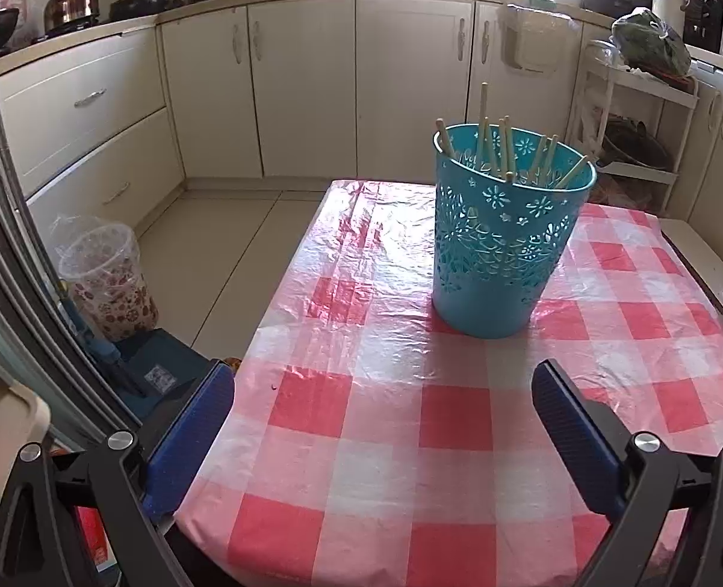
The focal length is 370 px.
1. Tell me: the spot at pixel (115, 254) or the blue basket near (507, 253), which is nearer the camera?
The blue basket near (507, 253)
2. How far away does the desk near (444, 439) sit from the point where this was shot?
About 251 mm
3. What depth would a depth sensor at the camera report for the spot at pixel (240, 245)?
About 1181 mm
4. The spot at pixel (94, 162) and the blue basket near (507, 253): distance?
About 1183 mm
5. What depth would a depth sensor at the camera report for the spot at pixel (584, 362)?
About 293 mm
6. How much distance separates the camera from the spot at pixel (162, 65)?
About 1056 mm
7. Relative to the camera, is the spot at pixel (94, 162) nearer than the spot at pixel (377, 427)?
No
